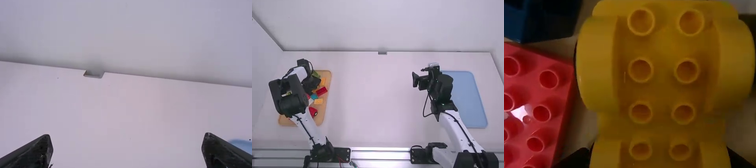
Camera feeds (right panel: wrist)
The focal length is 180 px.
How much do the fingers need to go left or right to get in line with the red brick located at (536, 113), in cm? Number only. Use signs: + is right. -5.3
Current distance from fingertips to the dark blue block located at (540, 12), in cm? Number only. 8.0
